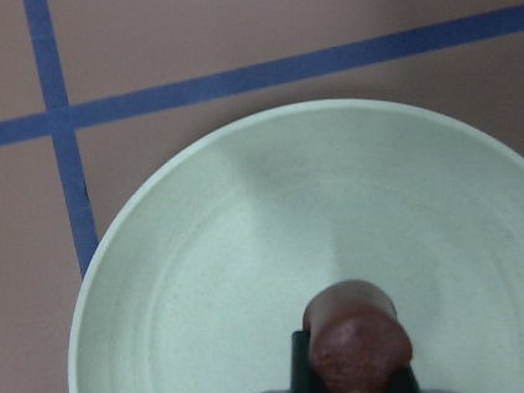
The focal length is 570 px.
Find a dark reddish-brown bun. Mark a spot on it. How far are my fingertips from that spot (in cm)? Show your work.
Where the fingertips would meet: at (345, 368), depth ≈ 16.0 cm
Dark reddish-brown bun: at (356, 339), depth ≈ 13.0 cm
Ahead = object depth - fingertip depth = 13.0 - 16.0 = -3.0 cm
Right of the fingertips ≈ 0.0 cm
Down from the fingertips ≈ -1.7 cm
Total distance = √(ahead² + right² + down²) = √((-3.0)² + 0.0² + (-1.7)²) = 3.4 cm
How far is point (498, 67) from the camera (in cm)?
21.9
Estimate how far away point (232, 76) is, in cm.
22.5
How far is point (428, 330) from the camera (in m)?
0.218
